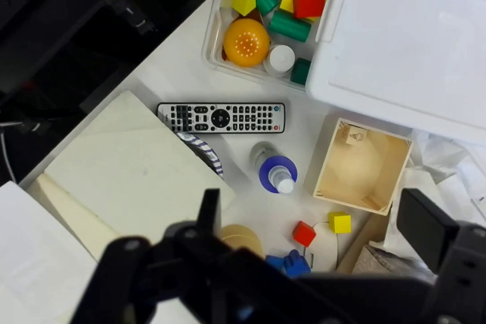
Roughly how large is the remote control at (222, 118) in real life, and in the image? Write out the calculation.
Actual size ≈ 20.4 cm
Edges: (159, 118), (285, 118)
Apparent size = 285 - 159 = 126 px
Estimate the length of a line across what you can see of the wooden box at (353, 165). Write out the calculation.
Actual size ≈ 14.9 cm
Edges: (313, 153), (399, 179)
Apparent size = √((399 - 313)² + (179 - 153)²) = 90 px
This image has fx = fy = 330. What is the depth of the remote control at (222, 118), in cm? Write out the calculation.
Distance from the camera = focal length · actual size / apparent size = 330 · 20.4 / 126 = 53.4 cm
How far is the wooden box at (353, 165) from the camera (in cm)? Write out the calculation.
Distance from the camera = focal length · actual size / apparent size = 330 · 14.9 / 90 = 54.6 cm
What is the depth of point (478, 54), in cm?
46.1
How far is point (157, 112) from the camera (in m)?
0.519
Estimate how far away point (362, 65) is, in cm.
44.7
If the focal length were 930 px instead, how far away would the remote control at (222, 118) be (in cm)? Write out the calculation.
Distance from the camera = focal length · actual size / apparent size = 930 · 20.4 / 126 = 150.6 cm
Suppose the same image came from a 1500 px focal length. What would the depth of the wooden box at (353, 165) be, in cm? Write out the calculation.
Distance from the camera = focal length · actual size / apparent size = 1500 · 14.9 / 90 = 248.3 cm
